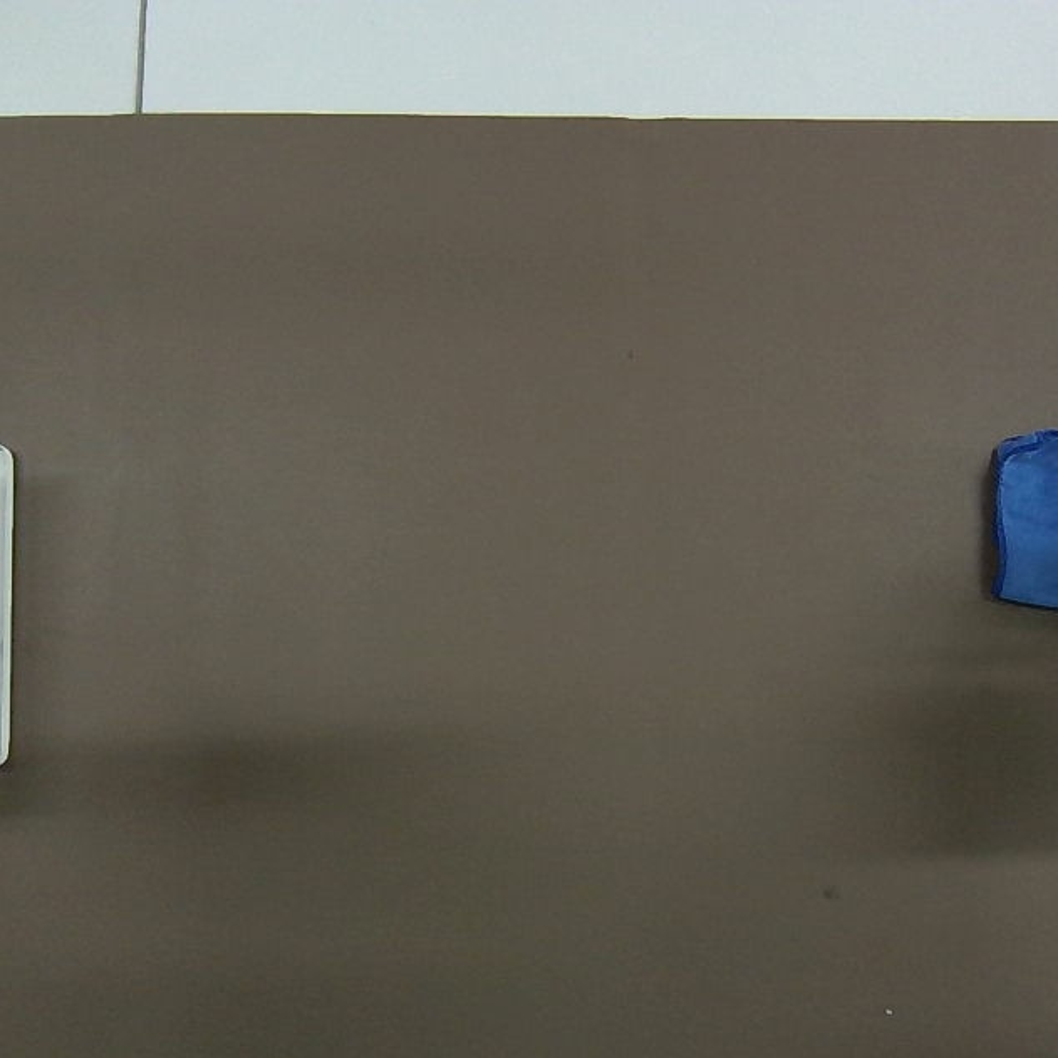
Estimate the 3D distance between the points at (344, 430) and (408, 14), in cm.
34.1
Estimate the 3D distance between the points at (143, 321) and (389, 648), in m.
0.317
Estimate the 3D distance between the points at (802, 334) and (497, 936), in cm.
50.5
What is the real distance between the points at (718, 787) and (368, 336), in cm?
43.3
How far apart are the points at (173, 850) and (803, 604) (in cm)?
49.7
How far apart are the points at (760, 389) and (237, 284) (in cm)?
41.1
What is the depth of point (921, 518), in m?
0.864
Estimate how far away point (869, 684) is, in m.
0.847
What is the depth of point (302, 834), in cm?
84.0
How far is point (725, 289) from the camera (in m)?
0.882
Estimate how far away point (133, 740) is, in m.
0.842
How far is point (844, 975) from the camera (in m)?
0.829
